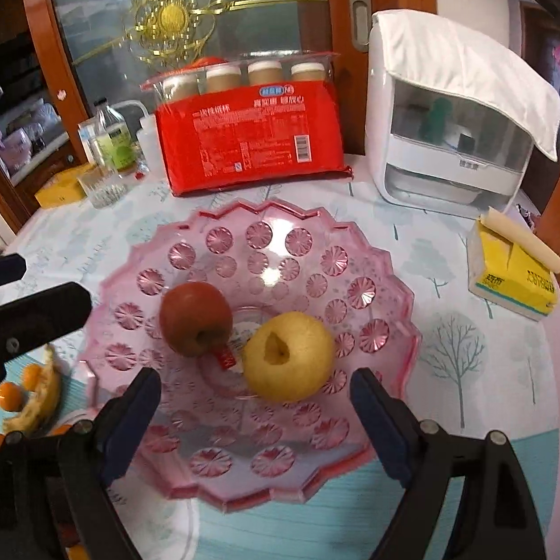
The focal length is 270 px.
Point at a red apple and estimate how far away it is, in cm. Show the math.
Pixel: (196, 313)
Endpoints: (182, 284), (207, 352)
Apparent size = sqrt((207 - 182)**2 + (352 - 284)**2) = 72 px
Actual size ~ 6.3 cm
Depth = focal length * actual size / apparent size = 270 * 6.3 / 72 = 23.6 cm
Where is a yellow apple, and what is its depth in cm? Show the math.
Pixel: (287, 359)
Endpoints: (242, 356), (334, 356)
Apparent size = 334 - 242 = 92 px
Actual size ~ 6.7 cm
Depth = focal length * actual size / apparent size = 270 * 6.7 / 92 = 19.7 cm
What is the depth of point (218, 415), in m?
0.21
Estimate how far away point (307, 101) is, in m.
0.32
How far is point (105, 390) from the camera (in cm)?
18.4
